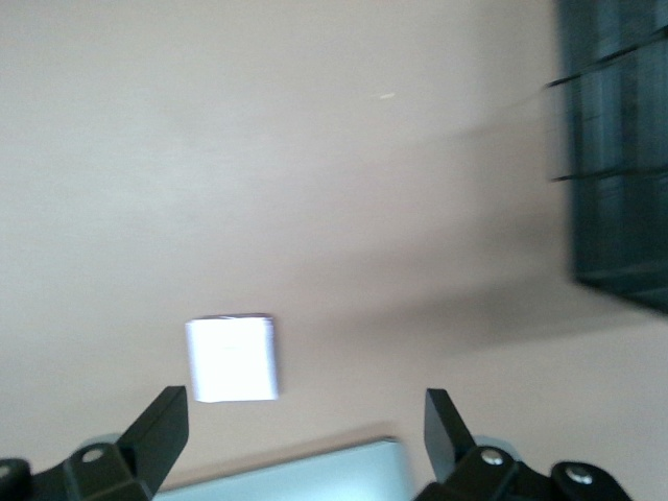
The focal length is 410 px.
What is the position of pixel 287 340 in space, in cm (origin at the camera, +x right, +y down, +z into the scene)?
(-4.9, 8.8, 40.2)

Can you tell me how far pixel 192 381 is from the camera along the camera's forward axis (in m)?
0.407

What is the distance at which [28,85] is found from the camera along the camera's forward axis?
370mm

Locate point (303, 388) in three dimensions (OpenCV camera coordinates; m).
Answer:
(-0.034, 0.138, 0.408)

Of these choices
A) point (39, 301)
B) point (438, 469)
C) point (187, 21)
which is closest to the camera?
point (438, 469)

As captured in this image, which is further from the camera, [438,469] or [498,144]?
[498,144]

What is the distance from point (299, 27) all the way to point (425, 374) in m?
0.352

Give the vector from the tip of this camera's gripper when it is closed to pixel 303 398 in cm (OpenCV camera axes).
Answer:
(-2.3, 8.8, 24.5)

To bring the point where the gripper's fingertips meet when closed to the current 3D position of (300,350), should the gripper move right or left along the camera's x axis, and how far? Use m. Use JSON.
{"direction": "left", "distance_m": 0.026}

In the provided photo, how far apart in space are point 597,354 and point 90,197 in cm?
52.3

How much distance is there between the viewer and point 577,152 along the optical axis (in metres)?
0.351

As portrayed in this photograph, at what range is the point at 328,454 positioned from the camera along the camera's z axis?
411mm

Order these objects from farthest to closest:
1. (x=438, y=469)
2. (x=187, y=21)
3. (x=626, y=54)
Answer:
1. (x=187, y=21)
2. (x=626, y=54)
3. (x=438, y=469)

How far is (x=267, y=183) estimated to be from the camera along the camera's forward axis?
38.4 cm

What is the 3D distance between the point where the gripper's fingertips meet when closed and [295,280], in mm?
236

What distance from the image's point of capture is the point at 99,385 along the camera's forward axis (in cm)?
40.7

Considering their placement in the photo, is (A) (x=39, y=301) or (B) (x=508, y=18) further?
(A) (x=39, y=301)

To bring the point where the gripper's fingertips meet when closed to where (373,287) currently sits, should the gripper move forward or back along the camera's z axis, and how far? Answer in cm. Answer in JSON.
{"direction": "forward", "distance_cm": 23.2}

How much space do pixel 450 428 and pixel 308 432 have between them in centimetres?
32.9

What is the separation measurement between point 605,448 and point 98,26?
0.645m

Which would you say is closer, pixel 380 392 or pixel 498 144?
pixel 498 144

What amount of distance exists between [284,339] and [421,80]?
11.00 inches

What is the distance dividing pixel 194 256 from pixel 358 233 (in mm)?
161

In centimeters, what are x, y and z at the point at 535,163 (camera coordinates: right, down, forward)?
(18.9, -8.4, 38.2)

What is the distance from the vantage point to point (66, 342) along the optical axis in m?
0.402

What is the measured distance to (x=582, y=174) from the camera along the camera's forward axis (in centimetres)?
34.9

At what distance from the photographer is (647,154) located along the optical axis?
28.2cm
